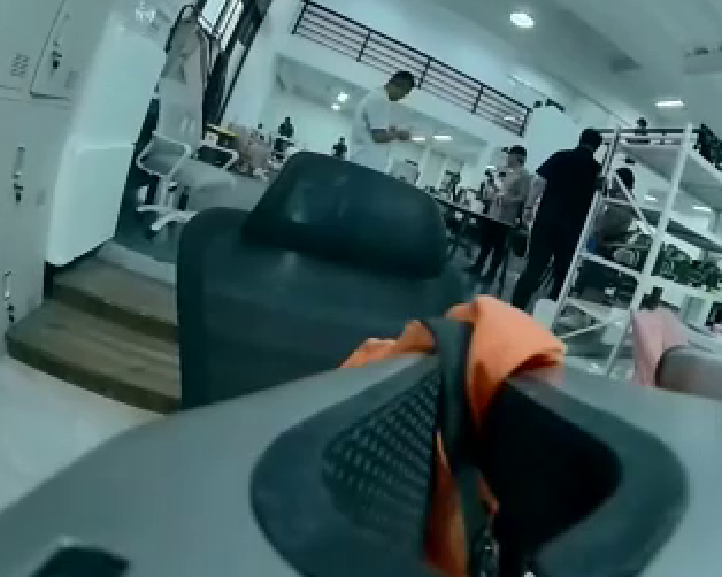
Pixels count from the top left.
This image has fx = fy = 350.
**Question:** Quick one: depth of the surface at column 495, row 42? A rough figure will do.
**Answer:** The camera's distance to the surface at column 495, row 42 comes out to 4.0 m.

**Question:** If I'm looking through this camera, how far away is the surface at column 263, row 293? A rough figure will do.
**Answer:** Measured from the camera, the surface at column 263, row 293 is 0.6 m away.

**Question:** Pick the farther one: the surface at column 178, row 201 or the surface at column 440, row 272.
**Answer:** As for the surface at column 178, row 201 and the surface at column 440, row 272, the farther away is the surface at column 178, row 201.

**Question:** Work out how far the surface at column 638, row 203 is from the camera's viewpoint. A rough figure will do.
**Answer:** The camera sees the surface at column 638, row 203 at a depth of 1.7 m.

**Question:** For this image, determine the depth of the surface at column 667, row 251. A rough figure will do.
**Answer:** In this image, the depth of the surface at column 667, row 251 is roughly 1.8 m.

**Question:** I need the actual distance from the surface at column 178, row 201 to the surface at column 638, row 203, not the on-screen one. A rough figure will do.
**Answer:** Measured point to point, the surface at column 178, row 201 and the surface at column 638, row 203 are 2.9 m apart.

